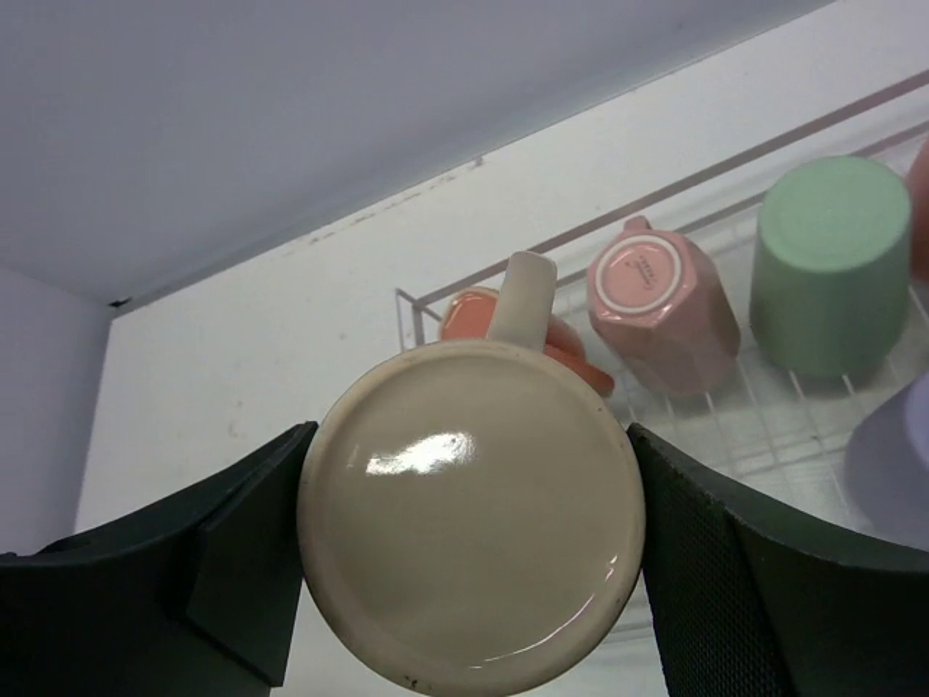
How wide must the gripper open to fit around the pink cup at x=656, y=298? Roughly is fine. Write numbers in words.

seven centimetres

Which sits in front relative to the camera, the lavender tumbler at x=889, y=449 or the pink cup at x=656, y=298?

the lavender tumbler

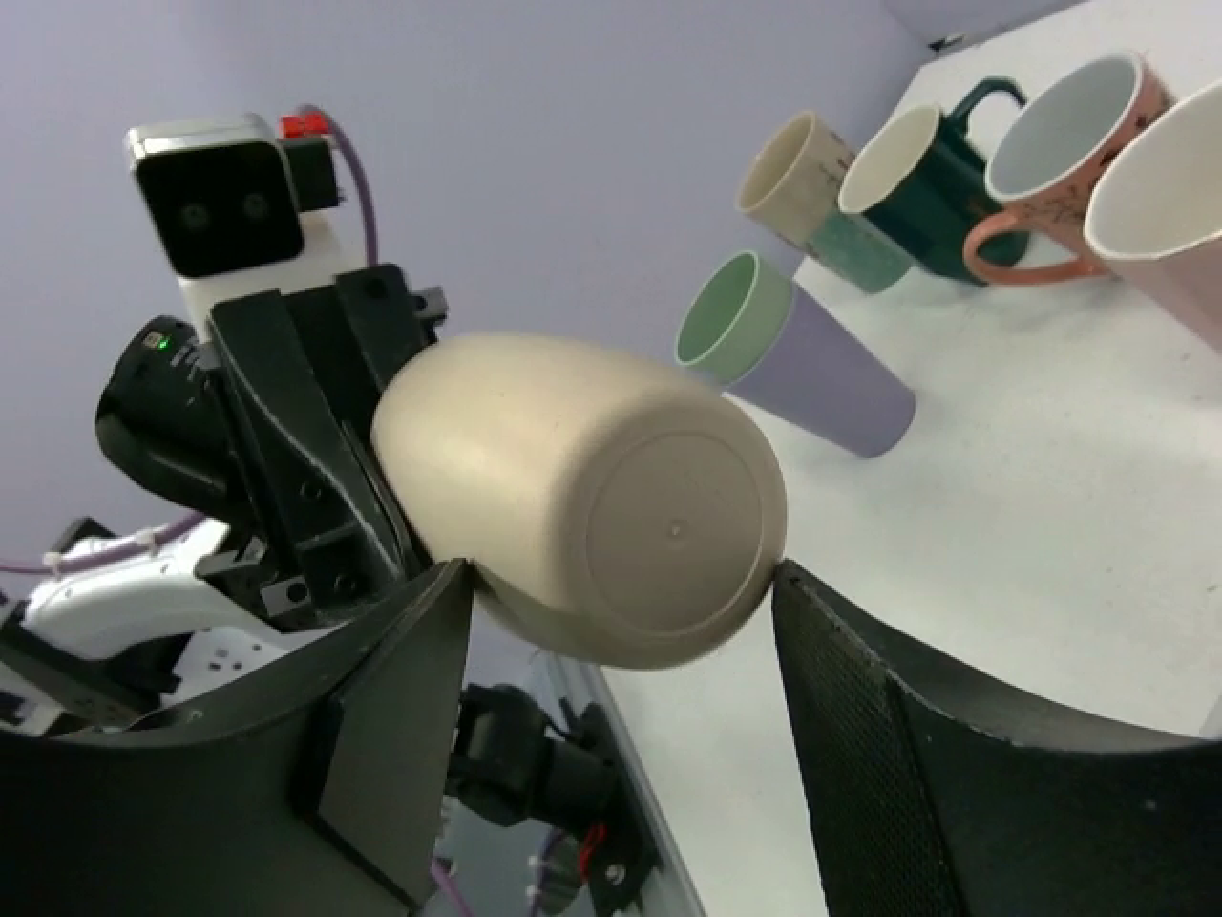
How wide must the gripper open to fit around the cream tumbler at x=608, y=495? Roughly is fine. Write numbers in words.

six centimetres

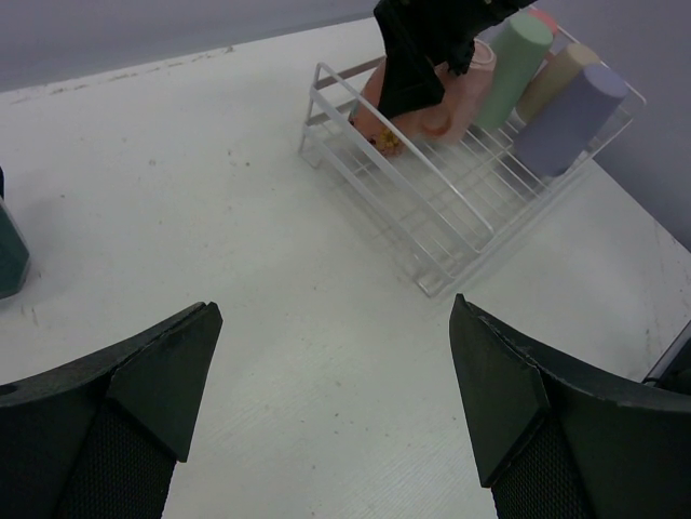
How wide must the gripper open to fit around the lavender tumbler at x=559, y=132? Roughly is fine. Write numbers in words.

seven centimetres

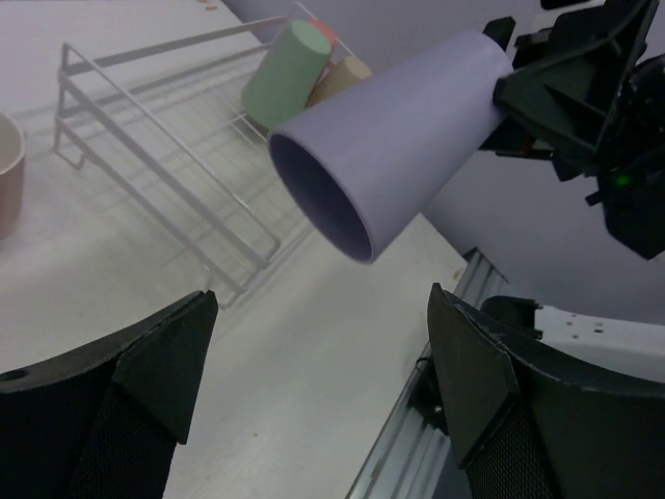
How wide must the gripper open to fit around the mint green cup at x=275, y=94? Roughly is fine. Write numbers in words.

seven centimetres

